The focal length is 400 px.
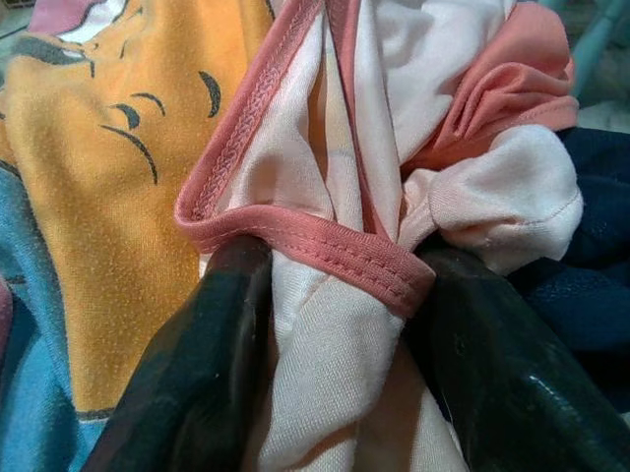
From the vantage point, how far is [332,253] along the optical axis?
0.08 metres

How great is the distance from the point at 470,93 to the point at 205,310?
0.10m

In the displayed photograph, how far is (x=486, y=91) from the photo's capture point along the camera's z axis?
0.391 feet

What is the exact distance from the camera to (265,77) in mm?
104

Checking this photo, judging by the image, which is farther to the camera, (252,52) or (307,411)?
(252,52)

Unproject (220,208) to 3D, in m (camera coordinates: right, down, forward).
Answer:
(-0.023, -0.007, 0.094)

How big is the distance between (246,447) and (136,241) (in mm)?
55

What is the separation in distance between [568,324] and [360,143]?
6.5cm

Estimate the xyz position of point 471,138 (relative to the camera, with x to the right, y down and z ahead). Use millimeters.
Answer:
(45, -29, 117)

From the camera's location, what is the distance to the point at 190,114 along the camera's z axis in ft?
0.36

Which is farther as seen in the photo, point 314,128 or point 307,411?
point 314,128

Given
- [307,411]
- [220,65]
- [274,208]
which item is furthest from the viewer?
[220,65]

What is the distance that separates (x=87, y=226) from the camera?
0.303 ft

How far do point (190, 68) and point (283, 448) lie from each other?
0.345ft

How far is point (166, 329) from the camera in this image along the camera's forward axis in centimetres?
6.5

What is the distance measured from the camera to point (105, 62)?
0.13 m

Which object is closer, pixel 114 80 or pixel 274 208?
pixel 274 208

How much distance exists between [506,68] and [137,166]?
111 mm

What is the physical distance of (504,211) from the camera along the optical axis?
0.08 meters

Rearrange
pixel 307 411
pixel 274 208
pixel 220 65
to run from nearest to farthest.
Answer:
pixel 307 411, pixel 274 208, pixel 220 65

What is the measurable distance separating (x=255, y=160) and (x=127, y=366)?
0.173 feet

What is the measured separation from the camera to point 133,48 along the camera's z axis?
0.13 meters

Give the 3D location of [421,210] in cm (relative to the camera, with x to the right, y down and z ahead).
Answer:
(2.4, -0.6, 9.3)
